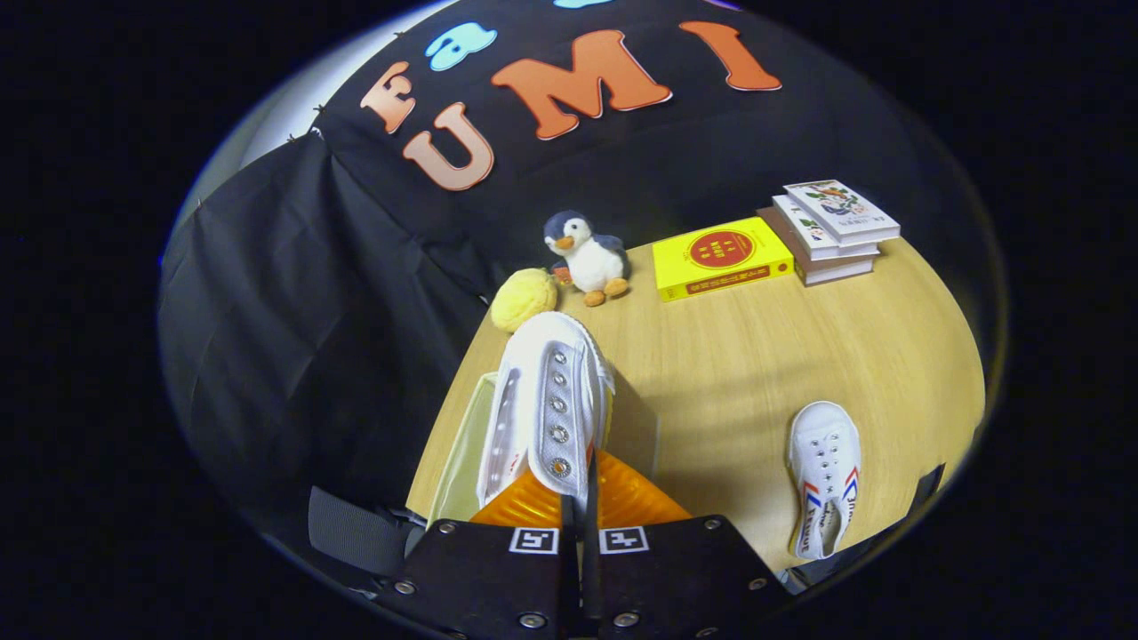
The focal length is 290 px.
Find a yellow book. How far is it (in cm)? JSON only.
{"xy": [720, 259], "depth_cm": 49.3}
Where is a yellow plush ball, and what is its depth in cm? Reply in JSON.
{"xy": [523, 298], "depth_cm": 63.0}
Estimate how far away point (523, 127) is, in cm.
58.5
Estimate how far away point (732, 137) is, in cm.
47.2
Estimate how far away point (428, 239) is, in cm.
101.0
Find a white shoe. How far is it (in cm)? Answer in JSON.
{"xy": [547, 400], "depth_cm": 13.3}
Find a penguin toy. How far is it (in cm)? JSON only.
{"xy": [587, 256], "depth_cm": 59.1}
